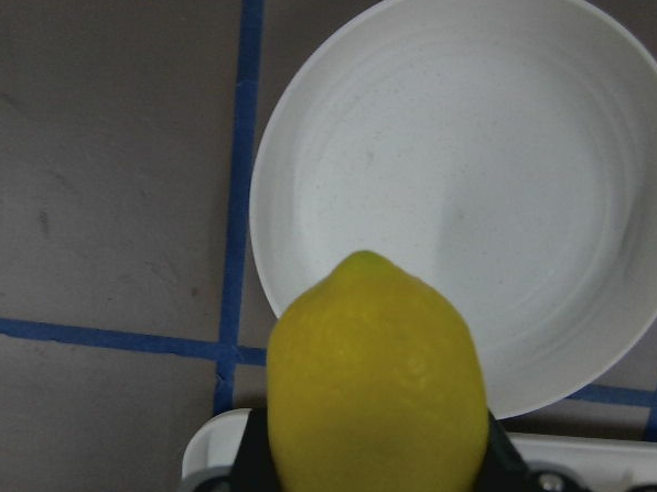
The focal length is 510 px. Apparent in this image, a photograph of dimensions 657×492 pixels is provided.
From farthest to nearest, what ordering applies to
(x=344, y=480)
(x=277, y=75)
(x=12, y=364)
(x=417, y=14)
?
(x=12, y=364) > (x=277, y=75) > (x=417, y=14) > (x=344, y=480)

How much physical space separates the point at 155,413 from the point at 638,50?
0.288 metres

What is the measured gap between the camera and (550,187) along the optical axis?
0.802ft

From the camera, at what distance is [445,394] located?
11.3 cm

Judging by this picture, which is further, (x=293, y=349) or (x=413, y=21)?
(x=413, y=21)

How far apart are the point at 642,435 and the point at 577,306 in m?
0.093

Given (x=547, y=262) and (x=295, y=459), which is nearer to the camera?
(x=295, y=459)

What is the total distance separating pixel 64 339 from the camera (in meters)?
0.265

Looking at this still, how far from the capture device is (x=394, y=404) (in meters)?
0.111

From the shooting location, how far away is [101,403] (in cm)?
27.3

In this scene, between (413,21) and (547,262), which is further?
(547,262)

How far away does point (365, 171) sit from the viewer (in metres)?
0.242

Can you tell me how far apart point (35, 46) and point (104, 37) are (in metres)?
0.032

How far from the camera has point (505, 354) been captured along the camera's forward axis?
26.2cm

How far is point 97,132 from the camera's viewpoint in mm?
240

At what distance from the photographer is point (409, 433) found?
11.1 centimetres

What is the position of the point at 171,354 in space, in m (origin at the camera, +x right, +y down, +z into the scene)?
(-0.082, 0.057, 0.267)

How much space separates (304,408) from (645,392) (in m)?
0.240

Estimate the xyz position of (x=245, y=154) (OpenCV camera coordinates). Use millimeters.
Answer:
(-40, -44, 243)

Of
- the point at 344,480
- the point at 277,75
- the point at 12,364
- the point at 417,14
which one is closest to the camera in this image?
the point at 344,480

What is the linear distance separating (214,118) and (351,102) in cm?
6.4

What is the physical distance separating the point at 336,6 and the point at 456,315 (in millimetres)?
161

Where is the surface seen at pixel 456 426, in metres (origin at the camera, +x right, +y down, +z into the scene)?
(0.029, 0.041, 0.114)
